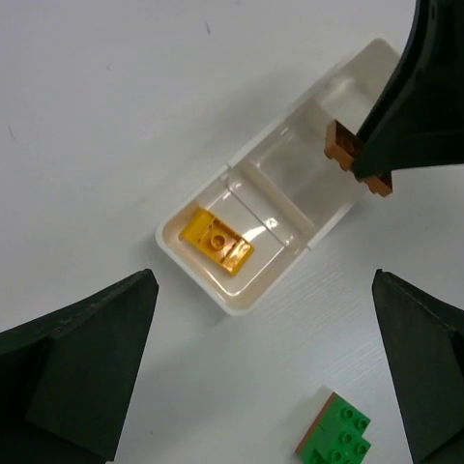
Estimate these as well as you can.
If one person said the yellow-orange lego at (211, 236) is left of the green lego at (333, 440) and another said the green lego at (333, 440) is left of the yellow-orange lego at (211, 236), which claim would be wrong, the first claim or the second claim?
the second claim

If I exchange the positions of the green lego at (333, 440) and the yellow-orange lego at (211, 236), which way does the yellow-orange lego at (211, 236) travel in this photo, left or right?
right

